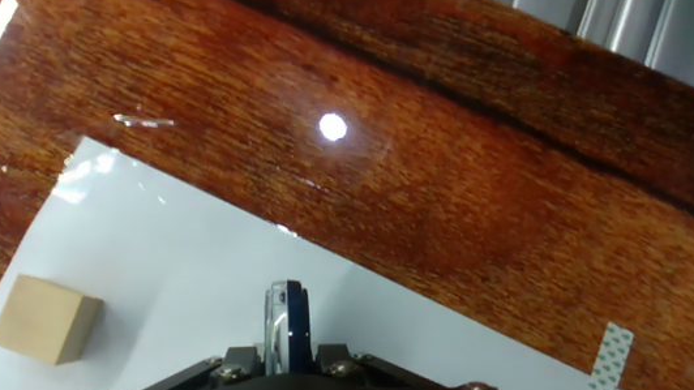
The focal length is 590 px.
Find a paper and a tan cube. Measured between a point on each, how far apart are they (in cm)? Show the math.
Paper: at (135, 239), depth ≈ 28.6 cm
Tan cube: at (48, 315), depth ≈ 24.8 cm
Difference in the image plane ≈ 3.8 cm
Depth difference = 28.6 − 24.8 = 3.8 cm
Distance = √(difference in the image plane² + depth difference²) = √(3.8² + 3.8²) = 5.4 cm
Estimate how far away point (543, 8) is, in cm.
32.1
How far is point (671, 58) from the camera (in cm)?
31.7
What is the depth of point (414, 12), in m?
0.317
